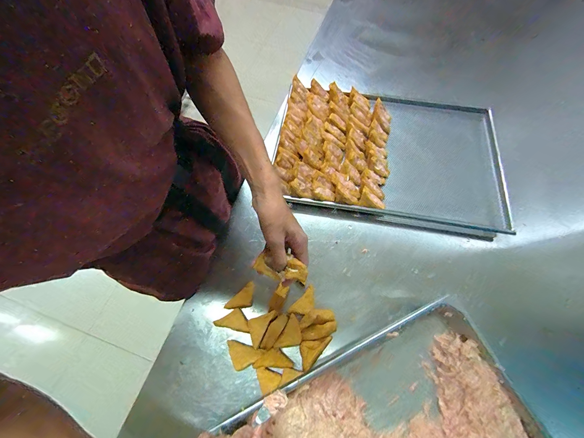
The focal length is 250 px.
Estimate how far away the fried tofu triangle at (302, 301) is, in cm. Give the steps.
Endpoints: (312, 286), (288, 313)
True size: about 7.8 cm
Apparent size = sqrt((312 - 288)^2 + (313 - 286)^2) = 36 px
Distance = focal length * true size / apparent size = 250 * 7.8 / 36 = 54.2 cm
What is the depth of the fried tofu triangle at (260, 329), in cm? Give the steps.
Endpoints: (274, 311), (253, 346)
True size: about 8.6 cm
Apparent size = sqrt((274 - 253)^2 + (346 - 311)^2) = 41 px
Distance = focal length * true size / apparent size = 250 * 8.6 / 41 = 52.4 cm
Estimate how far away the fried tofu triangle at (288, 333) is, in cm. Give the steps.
Endpoints: (293, 313), (274, 347)
True size: about 8.0 cm
Apparent size = sqrt((293 - 274)^2 + (347 - 313)^2) = 39 px
Distance = focal length * true size / apparent size = 250 * 8.0 / 39 = 51.3 cm
